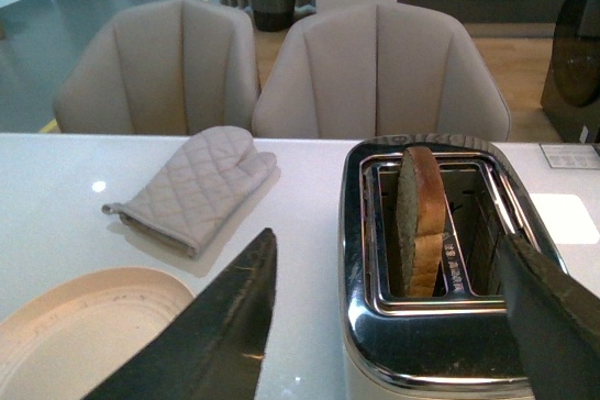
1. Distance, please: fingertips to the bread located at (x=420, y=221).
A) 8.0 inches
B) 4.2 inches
A)
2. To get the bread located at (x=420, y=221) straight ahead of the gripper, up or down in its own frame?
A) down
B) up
A)
